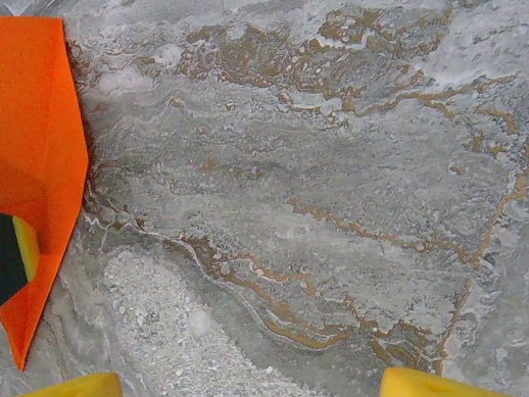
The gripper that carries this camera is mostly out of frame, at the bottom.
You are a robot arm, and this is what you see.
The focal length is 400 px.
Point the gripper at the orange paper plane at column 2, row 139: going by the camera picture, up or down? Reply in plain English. In the camera picture, the jaws need to travel toward the orange paper plane at column 2, row 139 by going up.
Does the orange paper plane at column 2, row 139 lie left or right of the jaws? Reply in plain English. The side of the gripper that the orange paper plane at column 2, row 139 is on is the left.
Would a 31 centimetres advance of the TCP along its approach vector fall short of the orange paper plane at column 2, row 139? nope
